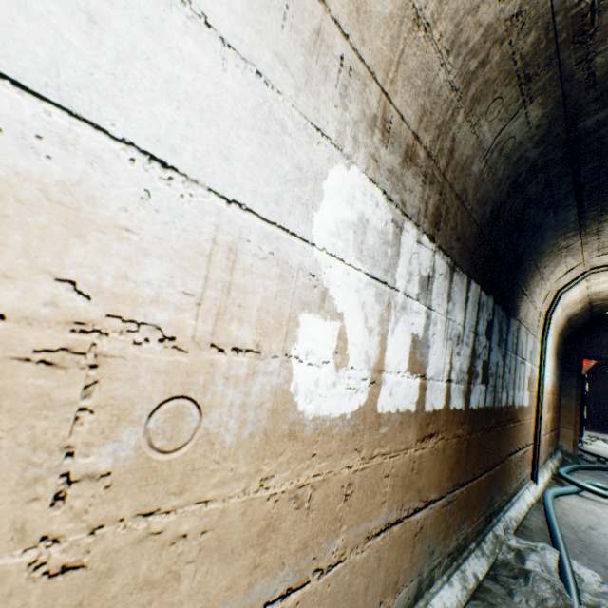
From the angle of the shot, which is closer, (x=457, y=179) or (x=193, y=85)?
(x=193, y=85)

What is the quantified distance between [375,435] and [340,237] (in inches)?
30.3

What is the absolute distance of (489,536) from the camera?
237 centimetres

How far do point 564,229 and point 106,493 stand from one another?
3930 mm

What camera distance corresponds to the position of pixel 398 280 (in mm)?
1271

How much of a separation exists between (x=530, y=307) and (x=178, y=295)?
4.05 metres

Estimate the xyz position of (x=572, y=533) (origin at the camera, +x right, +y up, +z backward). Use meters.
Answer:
(2.62, -2.24, -2.96)

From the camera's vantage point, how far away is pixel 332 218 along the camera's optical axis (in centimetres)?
95

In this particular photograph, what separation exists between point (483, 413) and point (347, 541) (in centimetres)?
167

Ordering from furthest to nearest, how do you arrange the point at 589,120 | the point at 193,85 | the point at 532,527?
1. the point at 532,527
2. the point at 589,120
3. the point at 193,85

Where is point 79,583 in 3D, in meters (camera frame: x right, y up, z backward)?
(-0.38, -0.47, -0.51)

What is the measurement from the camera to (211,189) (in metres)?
0.66

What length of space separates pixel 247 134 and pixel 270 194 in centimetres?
14

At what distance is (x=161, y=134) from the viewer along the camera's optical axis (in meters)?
0.58

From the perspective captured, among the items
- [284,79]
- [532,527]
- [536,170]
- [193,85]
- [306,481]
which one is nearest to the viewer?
[193,85]

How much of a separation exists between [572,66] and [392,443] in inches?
83.4

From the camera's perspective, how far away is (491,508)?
252cm

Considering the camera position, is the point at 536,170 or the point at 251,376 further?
the point at 536,170

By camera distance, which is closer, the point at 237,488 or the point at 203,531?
the point at 203,531

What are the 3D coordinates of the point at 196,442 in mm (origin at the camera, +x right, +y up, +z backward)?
(-232, -297, -653)

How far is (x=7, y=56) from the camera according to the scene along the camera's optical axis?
0.43 m

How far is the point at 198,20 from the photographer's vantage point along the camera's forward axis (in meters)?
0.63

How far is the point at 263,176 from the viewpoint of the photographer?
0.76m
